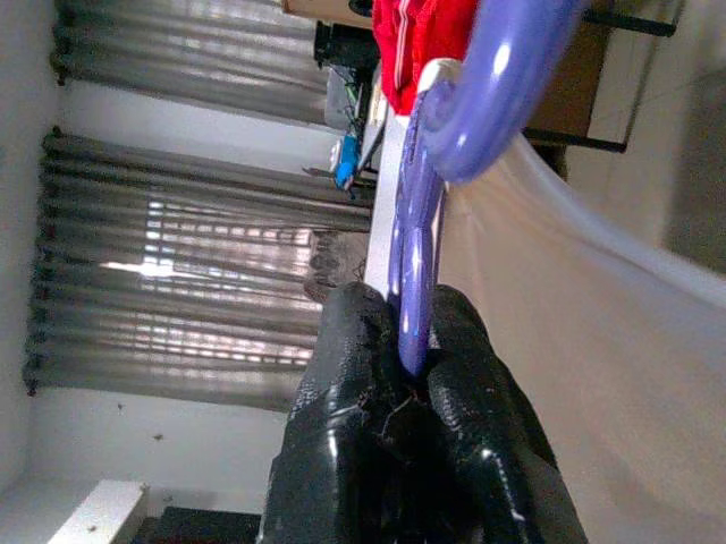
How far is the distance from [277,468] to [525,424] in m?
0.034

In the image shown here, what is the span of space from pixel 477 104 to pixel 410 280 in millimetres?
26

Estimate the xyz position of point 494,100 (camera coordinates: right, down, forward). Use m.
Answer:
(0.016, -0.021, 0.056)

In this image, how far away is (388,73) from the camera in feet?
2.547

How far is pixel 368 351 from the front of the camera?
6.6 cm

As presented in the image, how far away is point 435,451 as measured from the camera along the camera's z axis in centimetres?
6.1

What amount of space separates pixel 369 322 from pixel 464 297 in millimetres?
21

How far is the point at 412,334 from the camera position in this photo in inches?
2.65

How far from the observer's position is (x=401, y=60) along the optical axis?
0.706 meters

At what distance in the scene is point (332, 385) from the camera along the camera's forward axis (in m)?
0.063

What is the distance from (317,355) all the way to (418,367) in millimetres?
16

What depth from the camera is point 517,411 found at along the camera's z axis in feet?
0.202

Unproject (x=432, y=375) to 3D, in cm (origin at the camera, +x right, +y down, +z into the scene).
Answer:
(1.0, 1.5, 6.6)

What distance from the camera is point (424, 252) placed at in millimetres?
69

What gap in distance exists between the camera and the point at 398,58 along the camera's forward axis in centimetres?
70.6

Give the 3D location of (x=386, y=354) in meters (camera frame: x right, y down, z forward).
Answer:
(0.003, 0.013, 0.067)
